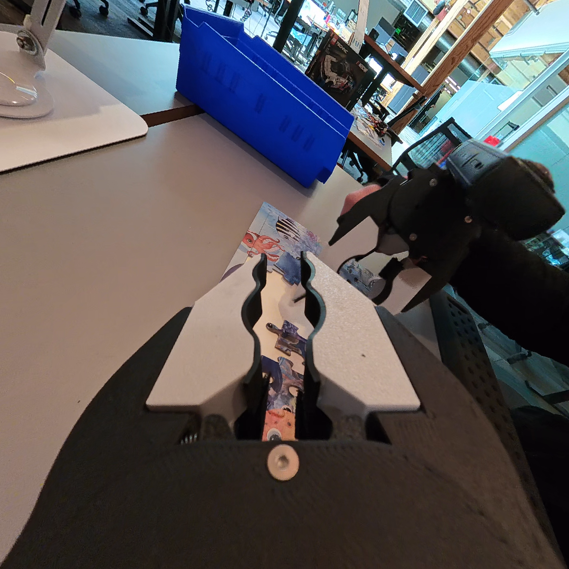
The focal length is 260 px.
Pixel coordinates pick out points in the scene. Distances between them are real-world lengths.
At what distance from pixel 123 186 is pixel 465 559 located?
0.31 metres

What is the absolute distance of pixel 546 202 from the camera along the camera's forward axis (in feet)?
0.40

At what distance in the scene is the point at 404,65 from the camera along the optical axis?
4.60 meters

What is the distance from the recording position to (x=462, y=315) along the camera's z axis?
1.492 feet

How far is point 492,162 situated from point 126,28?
3273 mm

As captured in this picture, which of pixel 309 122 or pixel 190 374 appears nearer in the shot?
pixel 190 374

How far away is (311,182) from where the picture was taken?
1.475ft

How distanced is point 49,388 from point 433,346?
0.42 meters

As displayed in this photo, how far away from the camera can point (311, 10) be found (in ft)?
14.57

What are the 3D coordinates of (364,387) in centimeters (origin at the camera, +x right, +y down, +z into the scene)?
(2.1, 2.6, 6.7)

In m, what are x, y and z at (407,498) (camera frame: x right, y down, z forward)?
(0.021, 0.037, 0.045)

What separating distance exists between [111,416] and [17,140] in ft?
0.91

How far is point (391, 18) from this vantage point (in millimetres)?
4808

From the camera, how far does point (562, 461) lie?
0.982 feet

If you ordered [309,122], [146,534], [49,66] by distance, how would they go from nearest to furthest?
[146,534] → [49,66] → [309,122]

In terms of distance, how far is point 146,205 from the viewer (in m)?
0.25

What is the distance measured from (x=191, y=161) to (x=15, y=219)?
0.20 m

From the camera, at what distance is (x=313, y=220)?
407mm

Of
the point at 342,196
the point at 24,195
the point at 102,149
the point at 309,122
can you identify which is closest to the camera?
the point at 24,195

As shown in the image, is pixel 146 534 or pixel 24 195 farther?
pixel 24 195

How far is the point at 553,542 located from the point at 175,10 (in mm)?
3625

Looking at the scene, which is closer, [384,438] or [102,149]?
[384,438]

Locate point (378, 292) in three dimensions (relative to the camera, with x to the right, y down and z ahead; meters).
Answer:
(0.097, 0.007, 0.266)
